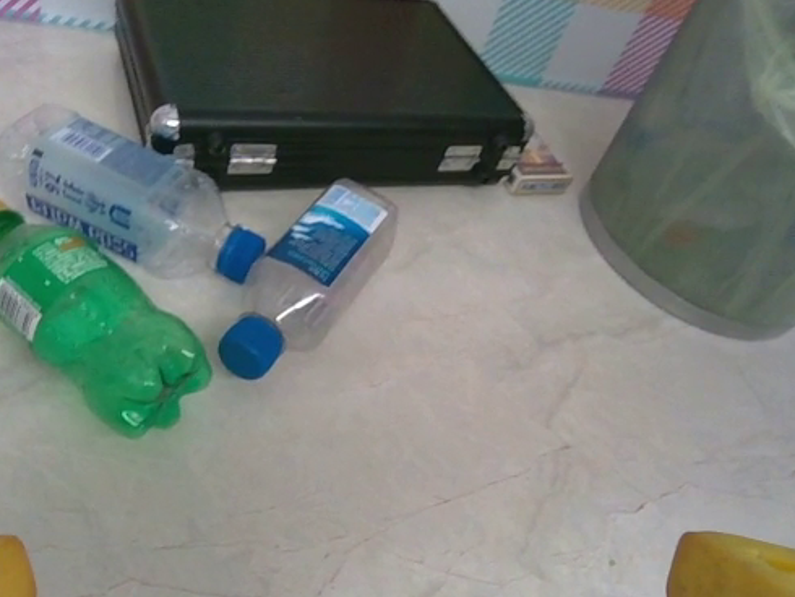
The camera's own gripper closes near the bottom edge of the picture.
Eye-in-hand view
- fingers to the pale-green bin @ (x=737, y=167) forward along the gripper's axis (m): 0.346
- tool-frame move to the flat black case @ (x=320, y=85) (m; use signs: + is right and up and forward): -0.017, 0.030, 0.421
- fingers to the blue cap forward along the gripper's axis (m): 0.224
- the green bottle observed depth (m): 0.301
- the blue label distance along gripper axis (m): 0.288
